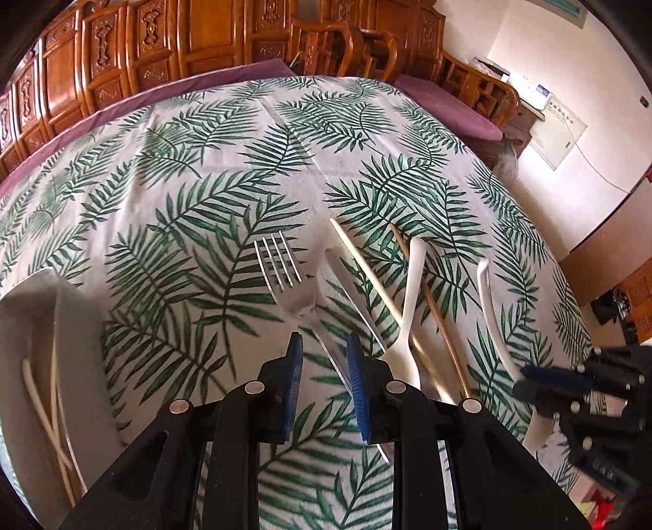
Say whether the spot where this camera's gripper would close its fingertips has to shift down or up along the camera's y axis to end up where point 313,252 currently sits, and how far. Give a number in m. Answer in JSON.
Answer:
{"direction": "up", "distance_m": 0.053}

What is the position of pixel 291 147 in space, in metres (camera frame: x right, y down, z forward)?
(-0.038, -0.143, 0.248)

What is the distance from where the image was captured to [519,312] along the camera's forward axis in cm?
19.4

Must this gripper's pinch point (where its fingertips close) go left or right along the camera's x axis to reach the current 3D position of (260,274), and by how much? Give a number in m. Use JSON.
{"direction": "left", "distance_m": 0.046}

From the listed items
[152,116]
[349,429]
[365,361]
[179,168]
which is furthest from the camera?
[152,116]

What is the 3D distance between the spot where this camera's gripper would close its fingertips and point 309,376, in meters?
0.032

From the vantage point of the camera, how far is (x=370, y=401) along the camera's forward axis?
0.077 meters

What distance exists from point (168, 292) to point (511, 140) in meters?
1.704

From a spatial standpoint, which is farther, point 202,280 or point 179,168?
point 179,168

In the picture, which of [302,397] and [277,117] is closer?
[302,397]

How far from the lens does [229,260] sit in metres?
0.175

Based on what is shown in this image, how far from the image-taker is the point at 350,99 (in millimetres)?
352

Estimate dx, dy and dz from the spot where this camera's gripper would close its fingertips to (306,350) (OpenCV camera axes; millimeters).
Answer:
(-12, 11, 23)

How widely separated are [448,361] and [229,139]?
313 mm

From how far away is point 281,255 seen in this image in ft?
0.601

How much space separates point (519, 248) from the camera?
9.50 inches

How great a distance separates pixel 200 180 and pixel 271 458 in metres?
0.238

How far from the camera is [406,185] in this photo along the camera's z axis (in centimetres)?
24.7

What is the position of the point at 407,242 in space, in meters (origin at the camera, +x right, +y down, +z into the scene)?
(0.071, -0.030, 0.209)

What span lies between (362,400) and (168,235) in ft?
0.616

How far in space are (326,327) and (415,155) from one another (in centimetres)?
25.4

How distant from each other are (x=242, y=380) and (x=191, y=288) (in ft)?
0.243

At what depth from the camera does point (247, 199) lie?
0.204 m

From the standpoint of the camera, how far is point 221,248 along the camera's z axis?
17.8 centimetres

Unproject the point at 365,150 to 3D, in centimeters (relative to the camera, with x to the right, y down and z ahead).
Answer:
(4.8, -15.2, 26.9)

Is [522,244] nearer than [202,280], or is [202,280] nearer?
[202,280]

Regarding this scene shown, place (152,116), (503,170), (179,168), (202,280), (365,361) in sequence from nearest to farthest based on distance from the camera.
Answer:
(365,361), (202,280), (179,168), (152,116), (503,170)
